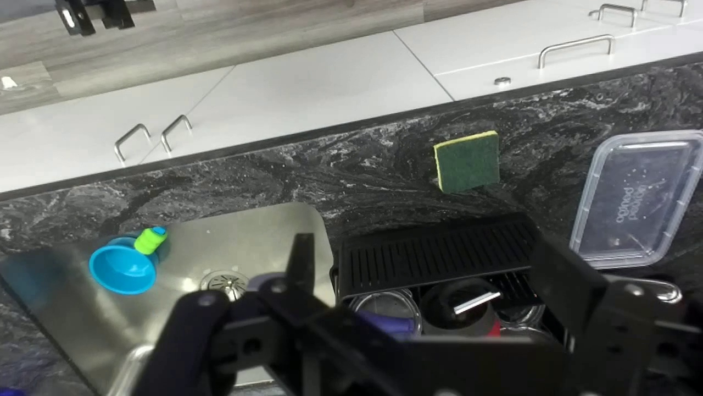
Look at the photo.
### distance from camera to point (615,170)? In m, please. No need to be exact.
From where the picture was taken, point (615,170) is about 0.55 meters away.

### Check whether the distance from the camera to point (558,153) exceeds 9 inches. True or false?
True

